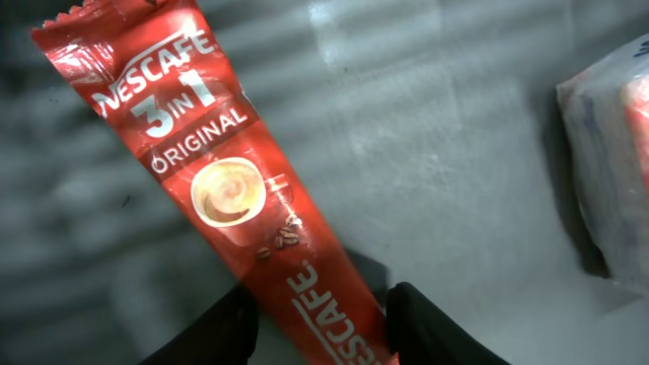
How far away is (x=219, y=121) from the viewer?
0.250ft

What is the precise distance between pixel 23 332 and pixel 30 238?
0.083 feet

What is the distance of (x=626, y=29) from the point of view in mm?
94

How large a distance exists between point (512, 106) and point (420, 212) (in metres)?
0.040

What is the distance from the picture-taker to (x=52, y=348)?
8.7cm

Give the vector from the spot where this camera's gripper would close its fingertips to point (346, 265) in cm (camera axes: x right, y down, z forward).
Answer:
(0.6, -1.2, -0.9)

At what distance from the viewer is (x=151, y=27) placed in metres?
0.072

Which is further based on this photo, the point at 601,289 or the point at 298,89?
the point at 601,289

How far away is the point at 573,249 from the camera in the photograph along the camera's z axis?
0.109m

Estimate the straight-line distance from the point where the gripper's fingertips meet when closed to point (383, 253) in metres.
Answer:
0.022

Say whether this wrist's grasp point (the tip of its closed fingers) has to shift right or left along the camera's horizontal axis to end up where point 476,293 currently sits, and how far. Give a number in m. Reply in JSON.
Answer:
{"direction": "right", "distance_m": 0.050}

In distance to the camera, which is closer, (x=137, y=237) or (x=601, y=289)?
(x=137, y=237)

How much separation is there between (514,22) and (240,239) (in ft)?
0.301

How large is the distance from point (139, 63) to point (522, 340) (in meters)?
0.145

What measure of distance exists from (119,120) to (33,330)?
61 millimetres

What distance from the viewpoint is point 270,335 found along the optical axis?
94mm

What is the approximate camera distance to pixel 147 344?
0.091 m

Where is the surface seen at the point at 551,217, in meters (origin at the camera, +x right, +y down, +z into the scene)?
(0.072, 0.011, 0.105)

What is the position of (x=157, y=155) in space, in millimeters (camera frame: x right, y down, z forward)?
(-39, -6, 76)

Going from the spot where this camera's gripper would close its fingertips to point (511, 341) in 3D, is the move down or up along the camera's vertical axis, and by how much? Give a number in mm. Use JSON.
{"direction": "down", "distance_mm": 22}

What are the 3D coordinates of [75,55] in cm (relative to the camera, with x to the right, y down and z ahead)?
(-5.5, -2.8, 7.1)

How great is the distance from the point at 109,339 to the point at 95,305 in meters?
0.011

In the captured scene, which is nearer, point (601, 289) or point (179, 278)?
point (179, 278)

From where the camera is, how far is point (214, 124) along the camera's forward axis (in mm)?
76

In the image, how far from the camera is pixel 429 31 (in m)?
0.085
